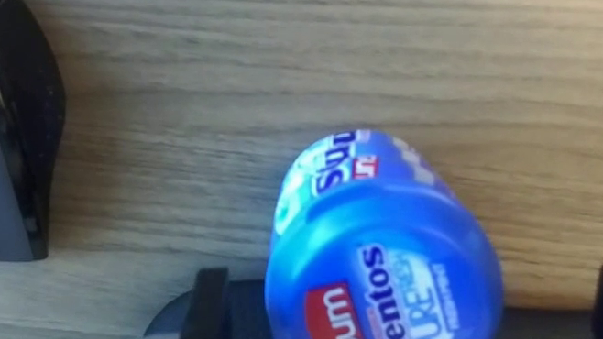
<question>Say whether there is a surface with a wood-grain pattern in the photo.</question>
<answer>Yes, there is</answer>
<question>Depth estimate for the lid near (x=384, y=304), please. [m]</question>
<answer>0.144</answer>
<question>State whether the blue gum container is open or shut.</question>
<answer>It is shut</answer>
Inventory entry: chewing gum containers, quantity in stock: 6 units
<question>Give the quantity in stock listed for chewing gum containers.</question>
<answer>6 units</answer>
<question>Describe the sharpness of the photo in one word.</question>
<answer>Blurry</answer>
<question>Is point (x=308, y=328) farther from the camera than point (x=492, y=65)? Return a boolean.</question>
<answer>false</answer>
